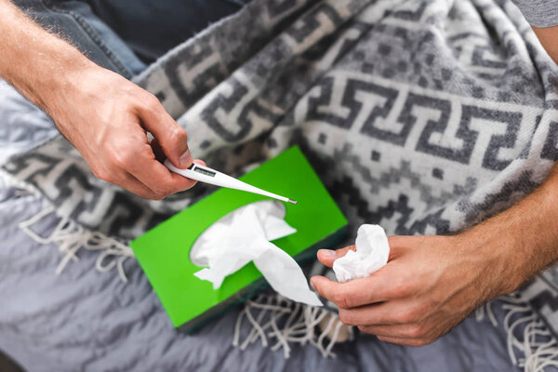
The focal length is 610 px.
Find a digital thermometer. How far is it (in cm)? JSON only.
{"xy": [220, 179], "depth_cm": 53.7}
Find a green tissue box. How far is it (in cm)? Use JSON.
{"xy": [246, 281], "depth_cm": 63.5}
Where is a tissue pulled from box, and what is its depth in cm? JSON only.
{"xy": [253, 247], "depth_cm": 59.8}
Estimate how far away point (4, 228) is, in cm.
72.3
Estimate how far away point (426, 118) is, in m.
0.663
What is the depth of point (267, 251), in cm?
59.5
